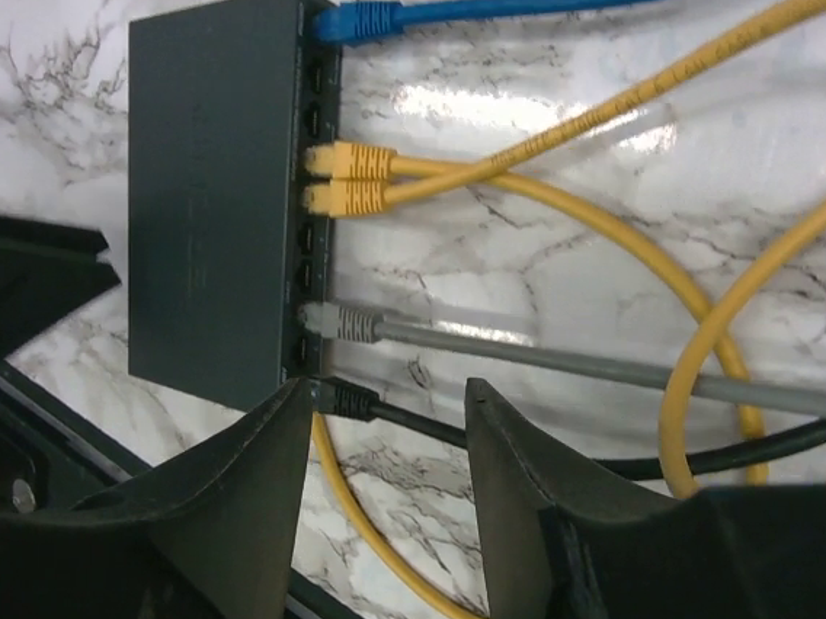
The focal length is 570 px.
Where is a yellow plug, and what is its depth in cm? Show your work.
Pixel: (339, 160)
Opposite edges: (347, 179), (352, 142)
Size in the image = √((352 − 347)² + (179 − 142)²) = 37 px
Physical size ≈ 1.3 cm
Distance = focal length × physical size ÷ size in the image = 570 × 1.3 ÷ 37 = 20.0 cm
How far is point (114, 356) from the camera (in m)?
0.333
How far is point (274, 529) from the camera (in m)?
0.106
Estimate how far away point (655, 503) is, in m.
0.070
